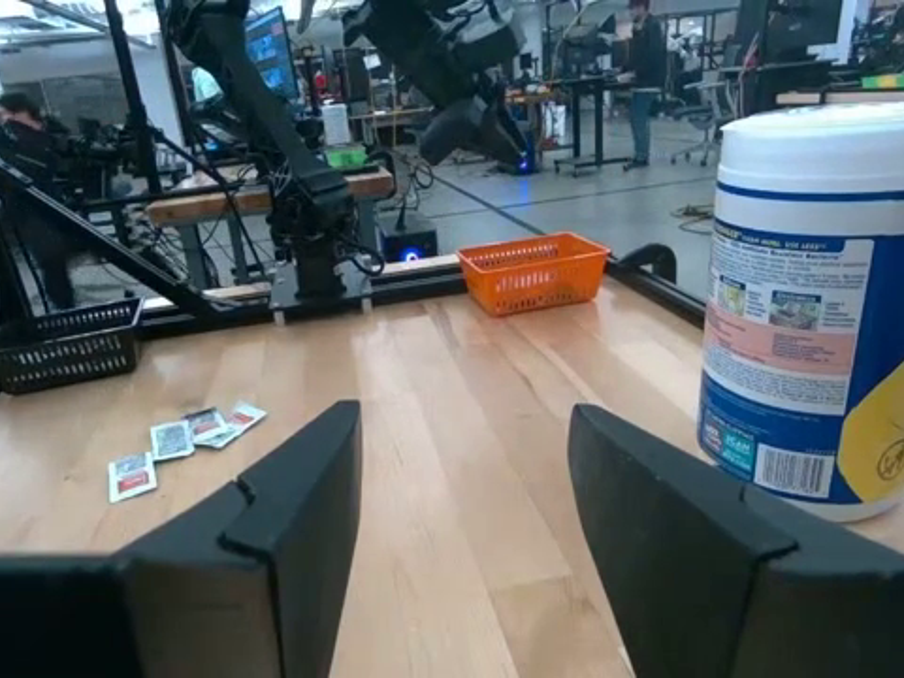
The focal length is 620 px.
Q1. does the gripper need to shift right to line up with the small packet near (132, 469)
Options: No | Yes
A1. No

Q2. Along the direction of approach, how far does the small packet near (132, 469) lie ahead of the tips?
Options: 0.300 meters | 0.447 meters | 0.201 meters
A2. 0.300 meters

